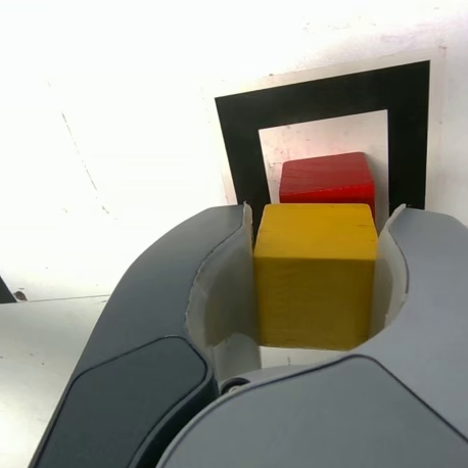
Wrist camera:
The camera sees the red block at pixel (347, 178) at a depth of 167 mm.
